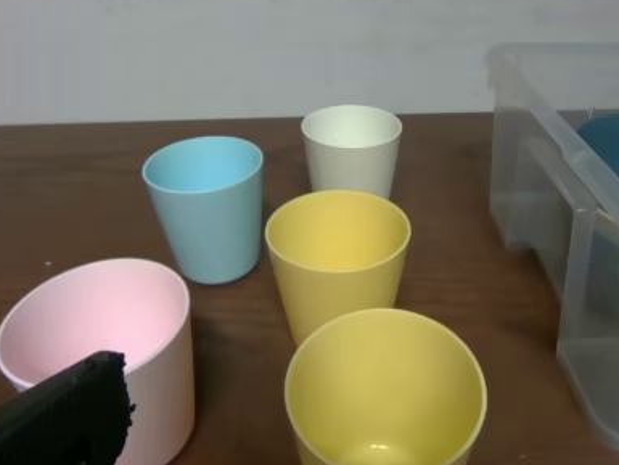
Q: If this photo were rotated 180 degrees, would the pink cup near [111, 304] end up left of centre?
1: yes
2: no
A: 2
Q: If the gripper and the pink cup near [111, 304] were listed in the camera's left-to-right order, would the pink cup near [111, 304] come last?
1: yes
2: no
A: 2
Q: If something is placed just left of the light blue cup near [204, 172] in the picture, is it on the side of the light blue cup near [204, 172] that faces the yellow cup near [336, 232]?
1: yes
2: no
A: 2
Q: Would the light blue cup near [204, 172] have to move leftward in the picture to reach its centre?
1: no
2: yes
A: 1
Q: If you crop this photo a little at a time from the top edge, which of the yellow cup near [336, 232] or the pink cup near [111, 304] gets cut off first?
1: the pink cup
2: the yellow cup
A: 2
